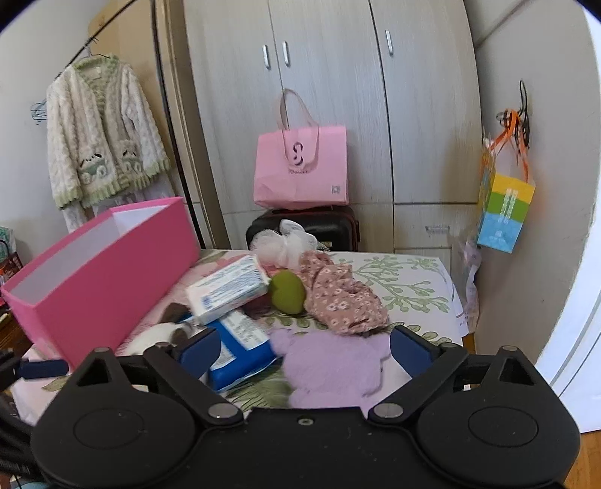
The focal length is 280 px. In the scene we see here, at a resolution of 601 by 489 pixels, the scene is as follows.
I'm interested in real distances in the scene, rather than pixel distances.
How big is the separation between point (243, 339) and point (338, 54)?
93.4 cm

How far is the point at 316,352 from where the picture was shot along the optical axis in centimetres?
20.1

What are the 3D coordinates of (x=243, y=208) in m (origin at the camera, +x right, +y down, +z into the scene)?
(-0.251, -0.233, 1.115)

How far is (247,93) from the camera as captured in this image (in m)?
0.866

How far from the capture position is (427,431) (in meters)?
0.046

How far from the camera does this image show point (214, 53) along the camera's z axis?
0.794 m

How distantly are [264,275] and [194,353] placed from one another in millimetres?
180

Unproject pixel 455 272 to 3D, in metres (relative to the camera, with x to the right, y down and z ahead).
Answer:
(0.603, 0.025, 1.006)

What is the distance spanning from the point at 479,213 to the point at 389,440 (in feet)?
2.443

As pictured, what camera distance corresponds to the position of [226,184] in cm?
107.6

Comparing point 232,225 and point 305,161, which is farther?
point 232,225

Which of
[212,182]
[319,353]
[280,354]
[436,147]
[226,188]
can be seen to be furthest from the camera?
[212,182]

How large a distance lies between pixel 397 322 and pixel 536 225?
1.621 feet

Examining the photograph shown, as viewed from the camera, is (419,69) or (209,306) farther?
(419,69)

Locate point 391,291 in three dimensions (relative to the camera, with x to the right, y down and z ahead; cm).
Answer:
(10.0, 3.0, 31.4)

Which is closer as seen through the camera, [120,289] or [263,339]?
[263,339]

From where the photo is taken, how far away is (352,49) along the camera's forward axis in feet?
2.360

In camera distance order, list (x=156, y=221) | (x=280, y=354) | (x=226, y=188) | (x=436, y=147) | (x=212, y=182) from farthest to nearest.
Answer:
(x=212, y=182) → (x=226, y=188) → (x=436, y=147) → (x=156, y=221) → (x=280, y=354)

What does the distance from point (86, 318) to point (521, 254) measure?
85.3cm

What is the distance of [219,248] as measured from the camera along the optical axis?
1.398 meters

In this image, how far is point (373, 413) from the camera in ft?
0.186

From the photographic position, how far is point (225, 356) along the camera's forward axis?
9.11 inches

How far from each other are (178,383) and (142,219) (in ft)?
1.543
